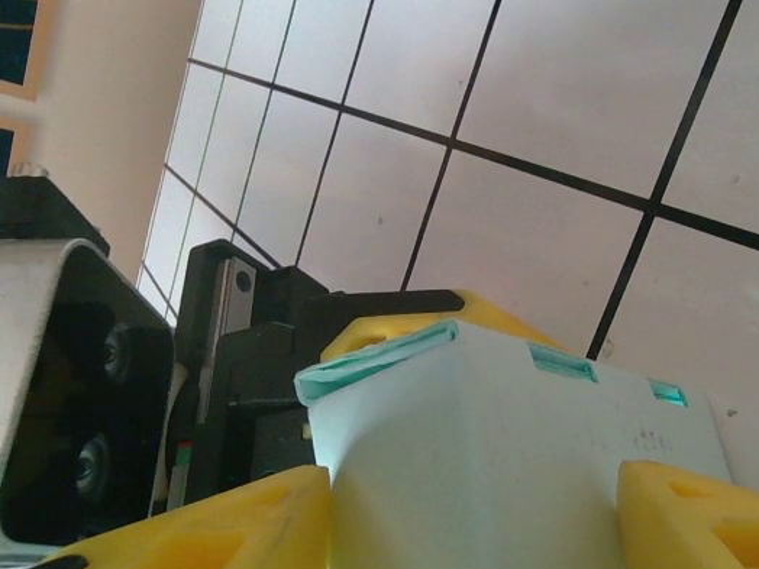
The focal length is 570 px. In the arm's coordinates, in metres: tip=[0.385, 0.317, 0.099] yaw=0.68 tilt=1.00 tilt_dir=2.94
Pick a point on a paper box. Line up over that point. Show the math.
Paper box: pixel (493, 497)
Going straight down, the gripper lands at: (475, 495)
Gap right in the image ≈ 0.006 m
Gap up in the image ≈ 0.000 m
Image right, in the arm's axes = (cos(yaw), sin(yaw)) = (cos(0.68), sin(0.68)) = (0.778, 0.629)
Image up, in the arm's axes = (-sin(yaw), cos(yaw)) = (-0.629, 0.778)
Move = gap right * image right + gap up * image up = 0.006 * (0.778, 0.629) + 0.000 * (-0.629, 0.778) = (0.005, 0.004) m
New position = tip + move = (0.385, 0.317) + (0.005, 0.004) = (0.390, 0.321) m
Length of the move = sqrt(0.005^2 + 0.004^2) = 0.006 m
Lined up already (within 0.02 m)? 0.006 < 0.02, so yes
